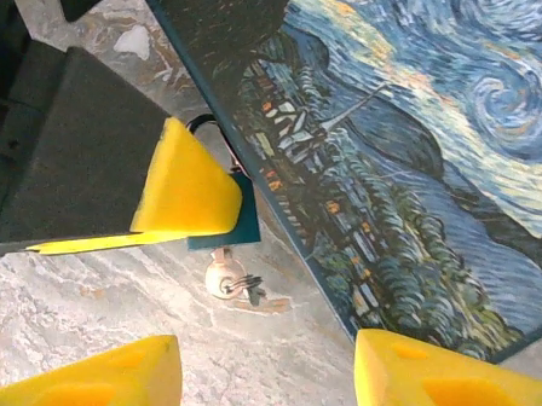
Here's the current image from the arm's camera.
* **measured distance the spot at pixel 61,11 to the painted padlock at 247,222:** 0.090 m
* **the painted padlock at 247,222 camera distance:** 0.160 m
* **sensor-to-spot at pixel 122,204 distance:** 0.125 m
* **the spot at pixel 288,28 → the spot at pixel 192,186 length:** 0.055 m
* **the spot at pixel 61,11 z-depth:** 0.144 m
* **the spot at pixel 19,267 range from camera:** 0.226 m
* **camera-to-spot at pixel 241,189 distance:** 0.160 m
